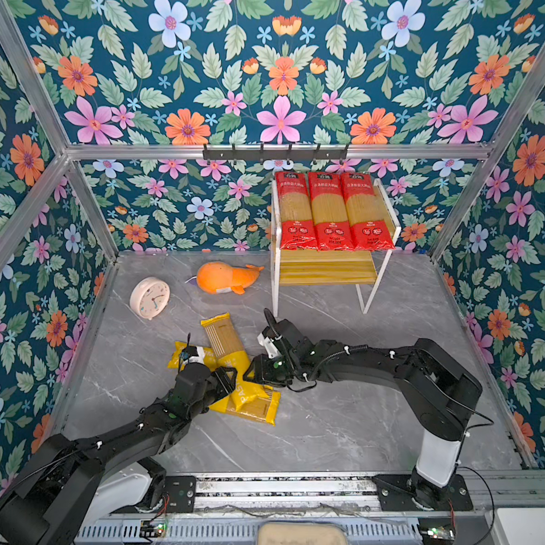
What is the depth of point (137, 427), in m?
0.578
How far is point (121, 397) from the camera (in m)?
0.907
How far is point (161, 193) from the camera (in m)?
1.077
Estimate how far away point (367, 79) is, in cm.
81.6
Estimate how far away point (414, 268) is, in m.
1.187
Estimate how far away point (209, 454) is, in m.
0.818
